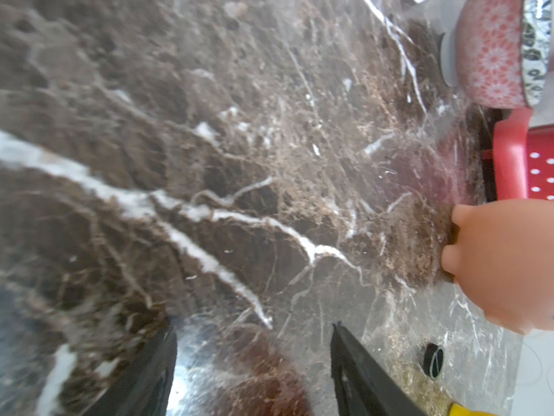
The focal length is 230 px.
lateral delta fingertips to the pale pink piggy bank located at (515, 260)
A: left by 232 mm
B: right by 232 mm
Answer: B
Teleop check — nudging the hand 200 mm forward, would it still be short of the pale pink piggy bank located at (515, 260)?
A: Yes
B: No
Answer: B
